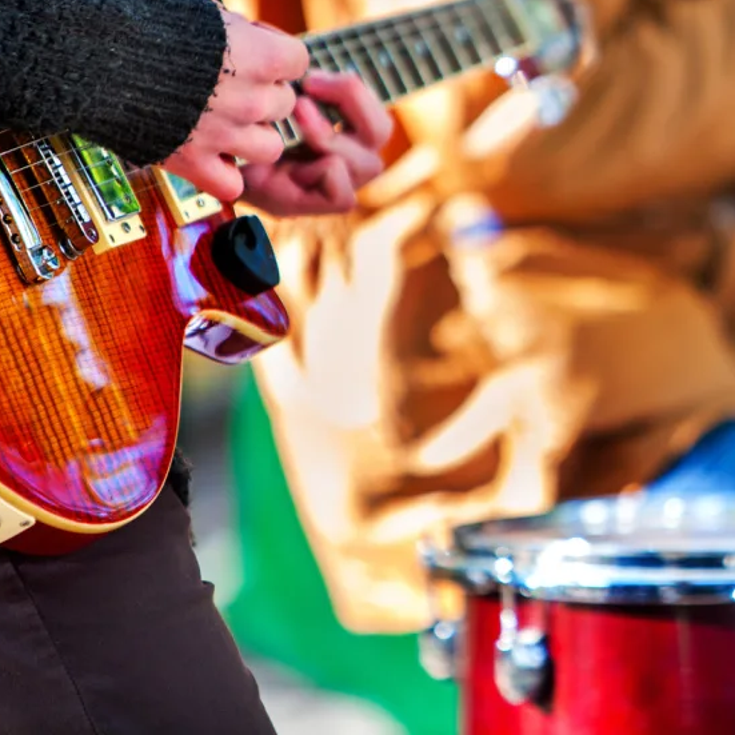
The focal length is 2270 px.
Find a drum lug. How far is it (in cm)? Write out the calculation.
Pixel: (519, 650)
Edge pixels: (500, 556), (536, 704)
Apparent span = √((536 - 500)² + (704 - 556)²) = 152 px
Actual span ≈ 9.9 cm
Depth = focal length × actual span / apparent span = 2270 × 9.9 / 152 = 147.8 cm
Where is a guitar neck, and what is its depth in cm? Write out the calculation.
Pixel: (418, 47)
Edge pixels: (276, 124), (516, 18)
Apparent span = √((516 - 276)² + (124 - 18)²) = 262 px
Actual span ≈ 17.1 cm
Depth = focal length × actual span / apparent span = 2270 × 17.1 / 262 = 148.2 cm
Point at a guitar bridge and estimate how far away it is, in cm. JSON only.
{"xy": [4, 203], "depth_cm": 113.7}
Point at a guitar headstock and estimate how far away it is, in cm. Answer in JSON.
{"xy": [539, 10], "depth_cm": 164.2}
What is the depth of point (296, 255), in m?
1.998
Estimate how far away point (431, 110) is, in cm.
181.9
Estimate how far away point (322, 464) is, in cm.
197.8
